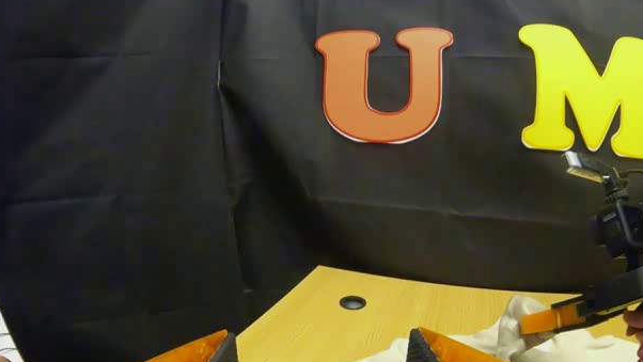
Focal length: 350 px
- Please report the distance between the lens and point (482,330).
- Approximately 47.2 cm.
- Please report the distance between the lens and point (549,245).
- Approximately 60.6 cm.
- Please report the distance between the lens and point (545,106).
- Approximately 57.8 cm.
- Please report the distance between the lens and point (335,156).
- Approximately 78.3 cm.
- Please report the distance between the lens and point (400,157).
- Approximately 72.5 cm.
